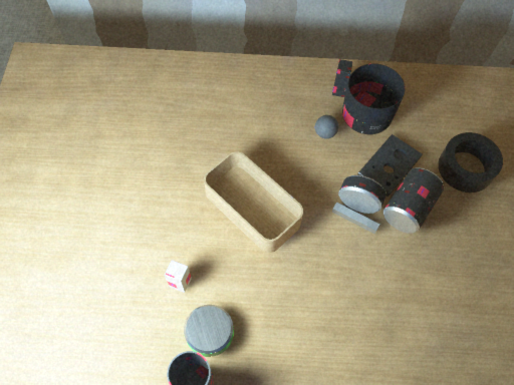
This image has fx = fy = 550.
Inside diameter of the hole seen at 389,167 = 2 cm
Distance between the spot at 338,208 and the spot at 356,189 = 7 cm
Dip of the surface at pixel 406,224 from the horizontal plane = 90 degrees
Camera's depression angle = 63 degrees
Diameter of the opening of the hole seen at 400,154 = 3 cm
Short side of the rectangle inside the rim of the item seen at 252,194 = 9 cm
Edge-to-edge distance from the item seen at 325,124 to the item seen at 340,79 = 8 cm
